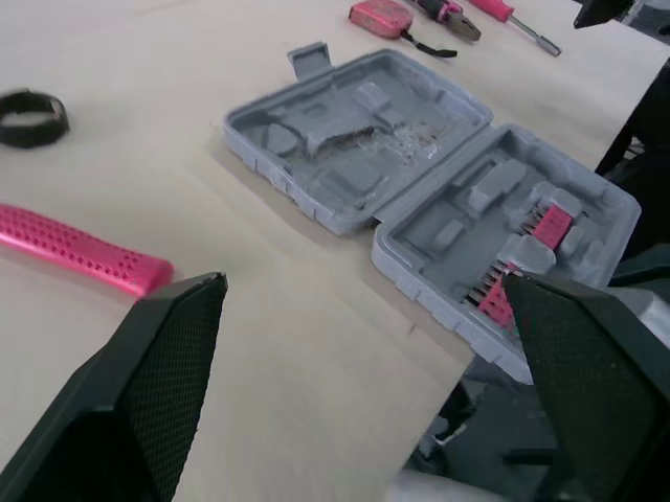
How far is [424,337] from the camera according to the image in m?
0.218

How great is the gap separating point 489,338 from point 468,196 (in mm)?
113

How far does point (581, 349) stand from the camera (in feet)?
0.237

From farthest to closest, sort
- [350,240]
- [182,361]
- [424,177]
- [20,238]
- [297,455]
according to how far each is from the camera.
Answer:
[424,177], [350,240], [20,238], [297,455], [182,361]

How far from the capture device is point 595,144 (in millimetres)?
386

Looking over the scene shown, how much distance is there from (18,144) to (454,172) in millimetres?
275

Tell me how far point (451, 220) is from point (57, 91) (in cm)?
28.5

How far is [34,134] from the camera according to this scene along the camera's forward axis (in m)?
0.245

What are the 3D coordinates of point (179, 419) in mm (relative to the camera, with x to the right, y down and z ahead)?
(-28, 30, 75)

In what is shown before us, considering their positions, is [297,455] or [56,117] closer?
[297,455]

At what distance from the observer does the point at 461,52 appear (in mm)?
456

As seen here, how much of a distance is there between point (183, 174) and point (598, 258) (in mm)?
268

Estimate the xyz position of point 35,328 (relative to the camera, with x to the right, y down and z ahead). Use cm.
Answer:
(-13.3, 3.4, 18.2)

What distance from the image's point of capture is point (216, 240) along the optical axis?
232mm

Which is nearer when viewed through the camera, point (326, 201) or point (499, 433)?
point (499, 433)

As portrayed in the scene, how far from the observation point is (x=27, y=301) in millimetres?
189

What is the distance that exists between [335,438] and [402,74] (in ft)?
1.025

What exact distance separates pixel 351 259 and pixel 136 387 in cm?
18.6

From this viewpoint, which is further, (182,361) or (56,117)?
(56,117)

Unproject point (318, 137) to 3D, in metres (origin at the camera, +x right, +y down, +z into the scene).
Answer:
(-0.010, -0.078, 0.280)

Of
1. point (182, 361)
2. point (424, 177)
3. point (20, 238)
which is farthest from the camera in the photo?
point (424, 177)

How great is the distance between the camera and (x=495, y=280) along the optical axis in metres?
0.238

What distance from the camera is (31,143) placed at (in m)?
0.247
